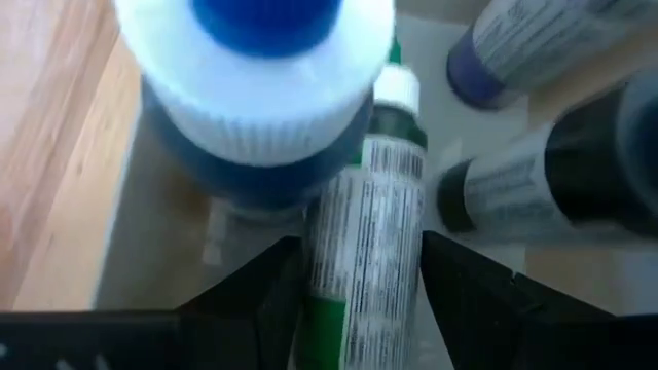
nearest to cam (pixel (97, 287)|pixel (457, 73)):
pixel (97, 287)
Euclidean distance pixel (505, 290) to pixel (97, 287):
122 mm
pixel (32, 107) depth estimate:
117 mm
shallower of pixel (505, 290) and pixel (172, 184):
pixel (505, 290)
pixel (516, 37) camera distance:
104 mm
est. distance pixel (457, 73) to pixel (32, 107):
158 mm
